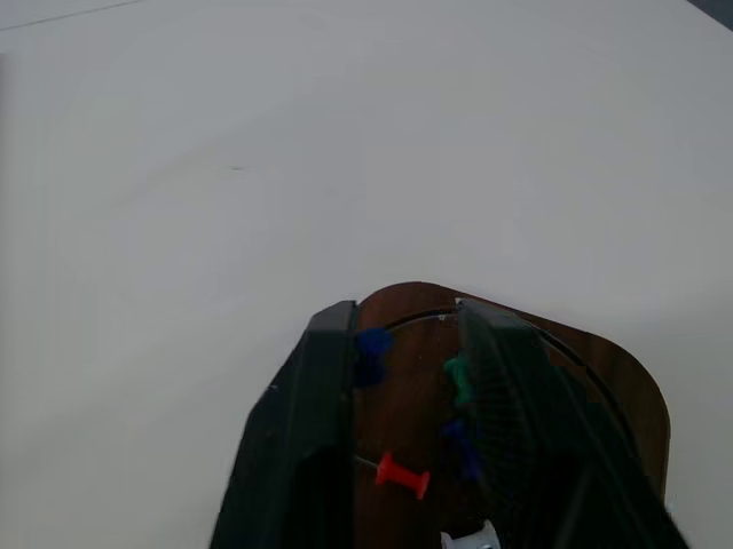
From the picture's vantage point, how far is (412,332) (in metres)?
0.145

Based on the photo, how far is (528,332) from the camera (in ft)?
0.249

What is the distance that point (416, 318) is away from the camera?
0.483 ft

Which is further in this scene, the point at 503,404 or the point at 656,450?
the point at 656,450

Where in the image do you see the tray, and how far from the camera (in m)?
(623, 396), 0.126 m

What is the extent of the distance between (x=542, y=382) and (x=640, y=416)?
0.263ft

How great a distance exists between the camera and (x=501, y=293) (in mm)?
163

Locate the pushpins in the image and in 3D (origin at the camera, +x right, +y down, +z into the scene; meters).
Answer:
(401,472), at (0.011, 0.054, 0.121)

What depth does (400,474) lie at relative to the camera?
121 mm

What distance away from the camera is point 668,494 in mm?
118

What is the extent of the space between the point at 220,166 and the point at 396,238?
0.093 metres

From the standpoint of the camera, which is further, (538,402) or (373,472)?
(373,472)

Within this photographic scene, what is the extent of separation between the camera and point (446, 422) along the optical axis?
12.9 centimetres

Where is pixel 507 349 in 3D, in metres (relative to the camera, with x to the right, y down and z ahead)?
(0.024, 0.012, 0.073)

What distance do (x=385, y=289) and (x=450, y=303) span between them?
22 mm

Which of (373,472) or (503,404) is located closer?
(503,404)

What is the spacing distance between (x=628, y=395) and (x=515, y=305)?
0.045 m

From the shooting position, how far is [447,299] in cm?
15.1

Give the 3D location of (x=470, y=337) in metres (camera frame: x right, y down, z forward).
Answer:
(0.021, 0.012, 0.087)
